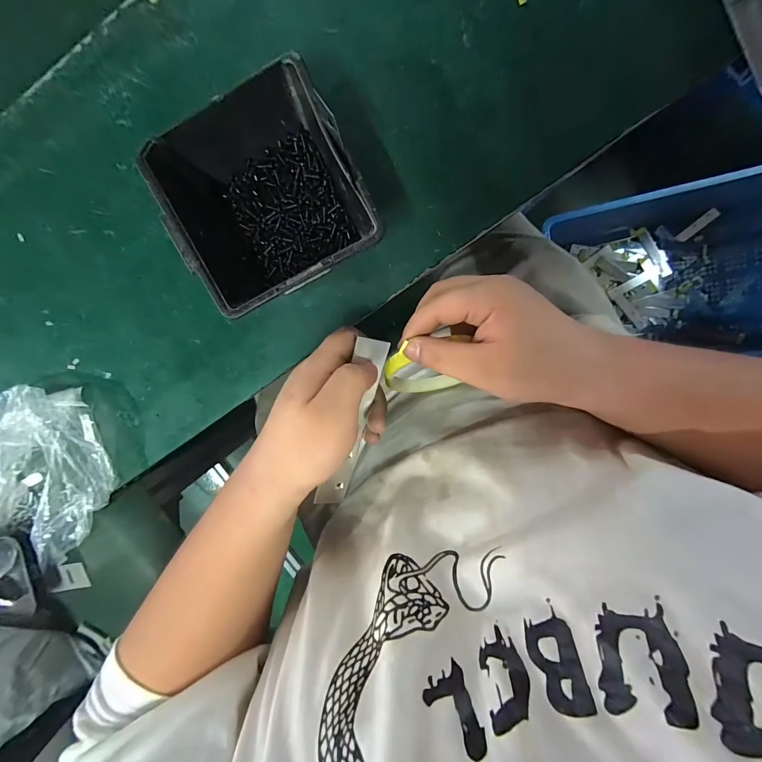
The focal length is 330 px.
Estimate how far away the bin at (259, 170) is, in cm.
23.3
